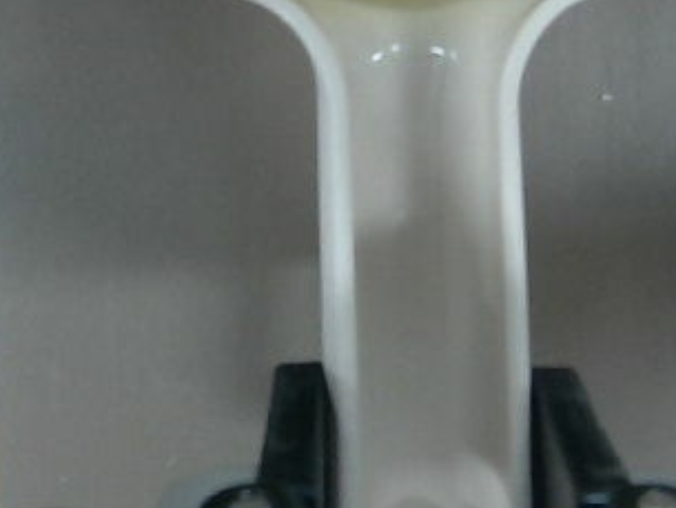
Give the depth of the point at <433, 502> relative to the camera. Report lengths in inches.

Depth: 6.2in.

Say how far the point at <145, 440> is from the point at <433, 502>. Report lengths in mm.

Roughly 121mm in a straight line.

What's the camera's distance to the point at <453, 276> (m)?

Close to 0.158m.

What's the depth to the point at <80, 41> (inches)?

It's 9.5in away.

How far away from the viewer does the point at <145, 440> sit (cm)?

Depth: 26.1cm.

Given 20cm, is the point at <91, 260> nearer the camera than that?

No

